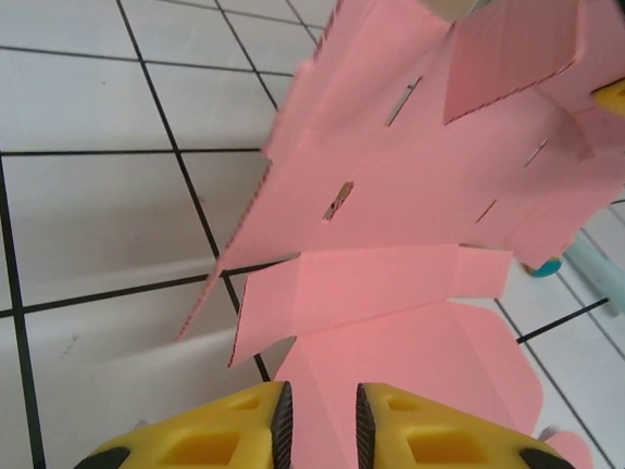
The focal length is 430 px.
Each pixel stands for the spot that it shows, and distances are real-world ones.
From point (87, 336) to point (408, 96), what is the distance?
174 millimetres

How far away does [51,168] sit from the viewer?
24.7 centimetres

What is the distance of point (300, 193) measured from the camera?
0.156 metres

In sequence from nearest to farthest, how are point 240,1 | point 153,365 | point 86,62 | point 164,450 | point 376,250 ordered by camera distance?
1. point 164,450
2. point 153,365
3. point 376,250
4. point 86,62
5. point 240,1

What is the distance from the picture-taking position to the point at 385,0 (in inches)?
4.56

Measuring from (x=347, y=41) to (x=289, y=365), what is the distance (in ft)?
0.517

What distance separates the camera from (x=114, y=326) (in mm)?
206

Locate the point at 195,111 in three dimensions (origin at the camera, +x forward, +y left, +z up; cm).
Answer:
(32.6, 8.8, 9.3)

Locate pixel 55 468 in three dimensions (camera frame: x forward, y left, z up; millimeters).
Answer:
(164, 99, -91)

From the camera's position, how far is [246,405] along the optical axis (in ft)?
0.258

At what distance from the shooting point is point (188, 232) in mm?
256

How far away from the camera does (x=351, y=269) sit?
0.222 meters

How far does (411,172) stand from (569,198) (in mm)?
168

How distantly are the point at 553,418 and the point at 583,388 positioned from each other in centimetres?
4.8

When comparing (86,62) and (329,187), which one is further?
(86,62)

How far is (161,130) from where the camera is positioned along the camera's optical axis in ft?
0.982

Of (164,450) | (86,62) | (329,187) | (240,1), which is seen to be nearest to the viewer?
(164,450)

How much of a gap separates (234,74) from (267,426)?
0.355 meters

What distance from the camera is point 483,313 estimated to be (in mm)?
308

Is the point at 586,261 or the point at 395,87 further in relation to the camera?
the point at 586,261

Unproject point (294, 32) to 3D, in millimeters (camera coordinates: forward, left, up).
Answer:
(471, 20, 220)

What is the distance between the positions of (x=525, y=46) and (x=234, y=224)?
0.647 ft

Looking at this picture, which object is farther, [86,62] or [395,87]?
[86,62]
